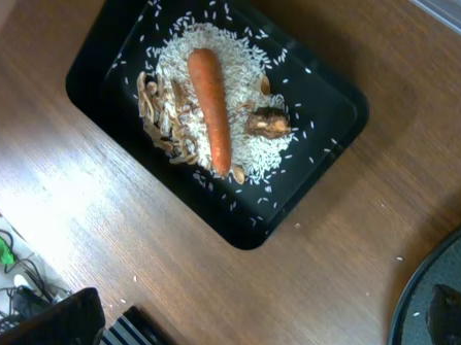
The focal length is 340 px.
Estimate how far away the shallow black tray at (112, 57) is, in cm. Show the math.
Real size ≈ 19.5 cm
Edge pixels: (145, 166), (272, 23)
Apparent size = √((272 − 145)² + (166 − 23)²) = 191 px
Depth = focal length × real size / apparent size = 340 × 19.5 / 191 = 34.7 cm
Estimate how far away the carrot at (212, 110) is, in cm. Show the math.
Real size ≈ 12.4 cm
Edge pixels: (200, 49), (225, 174)
Apparent size = √((225 − 200)² + (174 − 49)²) = 127 px
Depth = focal length × real size / apparent size = 340 × 12.4 / 127 = 33.2 cm
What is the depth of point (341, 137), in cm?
32.7
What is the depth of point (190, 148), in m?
0.358
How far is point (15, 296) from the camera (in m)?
1.666
